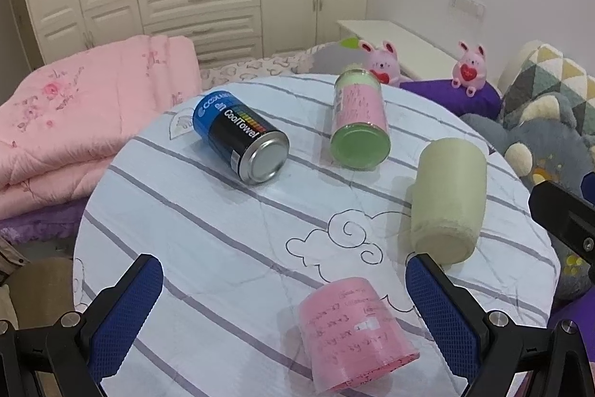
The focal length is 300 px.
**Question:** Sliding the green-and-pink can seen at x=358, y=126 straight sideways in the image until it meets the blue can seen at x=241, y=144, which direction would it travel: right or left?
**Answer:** Left.

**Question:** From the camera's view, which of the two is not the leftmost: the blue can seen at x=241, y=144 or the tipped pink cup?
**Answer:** The tipped pink cup.

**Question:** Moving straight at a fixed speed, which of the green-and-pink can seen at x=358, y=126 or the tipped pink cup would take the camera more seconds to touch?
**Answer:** The green-and-pink can.

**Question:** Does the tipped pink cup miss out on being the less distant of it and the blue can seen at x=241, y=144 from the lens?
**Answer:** No.

